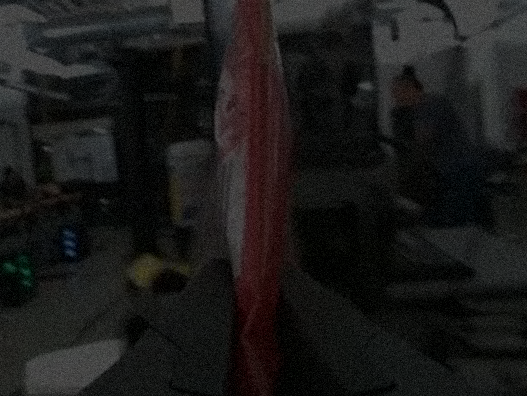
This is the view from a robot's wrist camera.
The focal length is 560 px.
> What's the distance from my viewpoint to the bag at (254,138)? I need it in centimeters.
9.7 cm
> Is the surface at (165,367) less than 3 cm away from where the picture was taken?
No
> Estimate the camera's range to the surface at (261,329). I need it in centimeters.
8.4 cm
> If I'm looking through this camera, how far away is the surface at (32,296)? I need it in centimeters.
481.2 cm
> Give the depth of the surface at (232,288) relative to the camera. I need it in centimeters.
9.0 cm
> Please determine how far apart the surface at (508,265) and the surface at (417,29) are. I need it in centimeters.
443.1 cm
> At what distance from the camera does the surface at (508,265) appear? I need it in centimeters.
107.2 cm
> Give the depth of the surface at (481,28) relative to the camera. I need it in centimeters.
537.4 cm
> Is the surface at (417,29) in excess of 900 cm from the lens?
No
